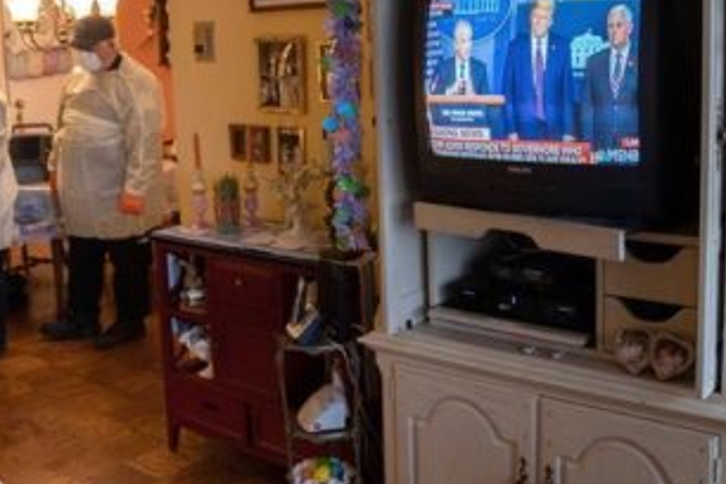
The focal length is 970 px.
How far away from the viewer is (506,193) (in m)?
2.30

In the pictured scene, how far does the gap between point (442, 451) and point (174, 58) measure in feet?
6.62

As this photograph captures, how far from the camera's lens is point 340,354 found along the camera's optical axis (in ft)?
9.65

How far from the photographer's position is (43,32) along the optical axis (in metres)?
6.13

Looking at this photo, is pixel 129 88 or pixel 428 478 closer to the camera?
pixel 428 478

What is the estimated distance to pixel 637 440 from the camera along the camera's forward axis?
2214 mm

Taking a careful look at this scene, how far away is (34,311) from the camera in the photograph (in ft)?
17.9

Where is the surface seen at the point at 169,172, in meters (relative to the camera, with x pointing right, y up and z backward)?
(-1.05, 0.38, -5.24)

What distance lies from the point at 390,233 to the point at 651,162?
75 centimetres

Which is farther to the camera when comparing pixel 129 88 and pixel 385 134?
pixel 129 88

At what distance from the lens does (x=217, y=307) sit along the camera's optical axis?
10.9 feet

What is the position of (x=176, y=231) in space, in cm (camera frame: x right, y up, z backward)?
(-67, 4, -349)

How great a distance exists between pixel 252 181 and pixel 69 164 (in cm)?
143

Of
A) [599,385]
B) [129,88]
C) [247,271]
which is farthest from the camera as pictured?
[129,88]

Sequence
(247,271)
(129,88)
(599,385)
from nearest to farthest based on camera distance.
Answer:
(599,385), (247,271), (129,88)

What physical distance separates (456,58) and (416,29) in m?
0.15

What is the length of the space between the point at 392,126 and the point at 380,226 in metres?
0.26

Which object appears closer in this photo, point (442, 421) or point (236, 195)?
point (442, 421)

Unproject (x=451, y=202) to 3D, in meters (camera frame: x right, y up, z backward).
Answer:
(0.22, 0.10, -2.45)

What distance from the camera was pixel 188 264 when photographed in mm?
3455

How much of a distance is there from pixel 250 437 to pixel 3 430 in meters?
1.19

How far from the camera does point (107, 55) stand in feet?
14.7

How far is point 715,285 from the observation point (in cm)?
205
